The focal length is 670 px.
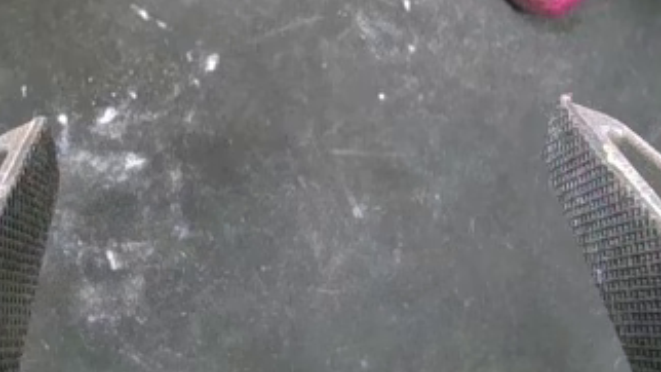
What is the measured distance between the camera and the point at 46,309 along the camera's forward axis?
0.740 feet

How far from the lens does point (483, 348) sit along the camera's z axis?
27.6 cm

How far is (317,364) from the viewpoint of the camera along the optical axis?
9.91 inches

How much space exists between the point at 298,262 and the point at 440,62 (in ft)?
0.383

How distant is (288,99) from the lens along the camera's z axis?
279 mm

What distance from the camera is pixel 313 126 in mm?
279

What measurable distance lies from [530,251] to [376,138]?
0.081m

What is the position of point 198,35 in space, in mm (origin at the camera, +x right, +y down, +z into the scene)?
(-56, -63, 274)

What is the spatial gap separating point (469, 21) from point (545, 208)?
0.093 meters

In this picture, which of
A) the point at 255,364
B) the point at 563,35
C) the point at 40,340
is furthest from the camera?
the point at 563,35

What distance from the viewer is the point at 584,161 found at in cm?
11.6

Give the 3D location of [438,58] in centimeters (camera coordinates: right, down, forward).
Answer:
(4.8, -5.8, 31.0)

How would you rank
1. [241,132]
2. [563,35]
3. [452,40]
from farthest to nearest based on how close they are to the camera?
[563,35]
[452,40]
[241,132]

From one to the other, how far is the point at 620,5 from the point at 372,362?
9.05 inches

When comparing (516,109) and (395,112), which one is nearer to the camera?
(395,112)

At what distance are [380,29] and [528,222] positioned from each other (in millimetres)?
107

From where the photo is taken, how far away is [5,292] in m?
0.095

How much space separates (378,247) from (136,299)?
98 mm

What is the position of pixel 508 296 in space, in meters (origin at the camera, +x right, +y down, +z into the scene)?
(0.072, 0.045, 0.286)

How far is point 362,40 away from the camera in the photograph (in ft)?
0.982

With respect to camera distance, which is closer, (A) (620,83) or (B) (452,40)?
(B) (452,40)

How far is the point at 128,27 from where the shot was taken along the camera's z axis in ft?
0.868

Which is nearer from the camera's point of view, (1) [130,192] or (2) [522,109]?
(1) [130,192]
